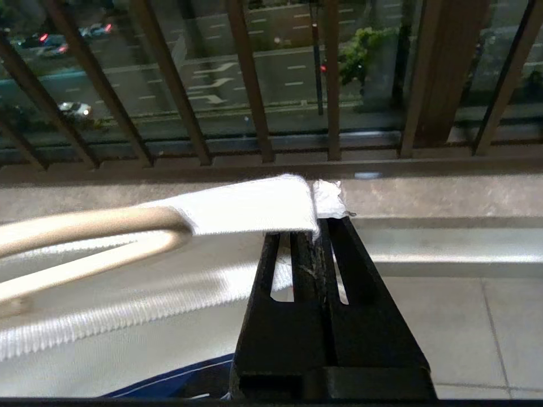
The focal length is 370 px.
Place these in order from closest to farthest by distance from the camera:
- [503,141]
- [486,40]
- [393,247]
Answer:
[486,40]
[503,141]
[393,247]

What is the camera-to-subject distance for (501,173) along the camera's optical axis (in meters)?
0.661

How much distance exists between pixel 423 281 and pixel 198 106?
644 mm

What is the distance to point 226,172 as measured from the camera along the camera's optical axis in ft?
2.441

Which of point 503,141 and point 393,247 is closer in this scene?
point 503,141

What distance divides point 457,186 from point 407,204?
4.01 inches

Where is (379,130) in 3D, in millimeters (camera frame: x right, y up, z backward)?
(207, 139, -694)

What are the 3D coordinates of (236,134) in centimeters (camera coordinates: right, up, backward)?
(-6.8, 13.3, -71.2)

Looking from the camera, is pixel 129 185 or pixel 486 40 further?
pixel 129 185

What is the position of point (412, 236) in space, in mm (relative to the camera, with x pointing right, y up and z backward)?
(293, -68, -754)

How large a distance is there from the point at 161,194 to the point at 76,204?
0.207 metres

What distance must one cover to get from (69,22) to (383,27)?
0.456 m

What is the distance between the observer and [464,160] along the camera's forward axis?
650 millimetres

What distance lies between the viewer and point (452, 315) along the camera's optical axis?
2.647 feet

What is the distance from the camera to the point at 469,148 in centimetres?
65.9

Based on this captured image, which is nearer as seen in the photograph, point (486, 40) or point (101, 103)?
point (486, 40)

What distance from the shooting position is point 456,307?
0.815 meters

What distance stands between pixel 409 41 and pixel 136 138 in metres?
0.509

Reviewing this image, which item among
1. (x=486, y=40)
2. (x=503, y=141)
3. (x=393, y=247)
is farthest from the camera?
(x=393, y=247)

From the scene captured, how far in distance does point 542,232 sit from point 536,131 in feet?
0.657

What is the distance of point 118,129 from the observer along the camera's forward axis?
72.7 cm

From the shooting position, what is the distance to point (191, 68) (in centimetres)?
59.5

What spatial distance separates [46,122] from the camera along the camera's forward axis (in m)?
0.730
